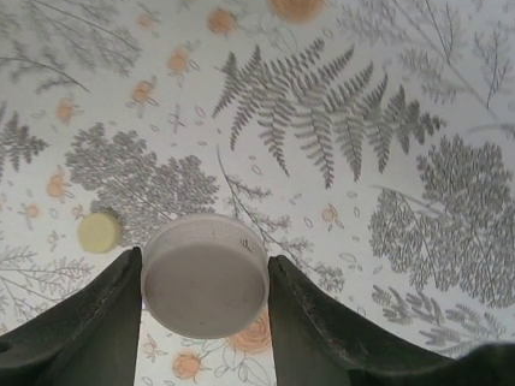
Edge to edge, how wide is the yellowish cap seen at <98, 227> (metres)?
around 0.032 m

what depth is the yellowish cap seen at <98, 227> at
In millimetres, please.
around 343 mm

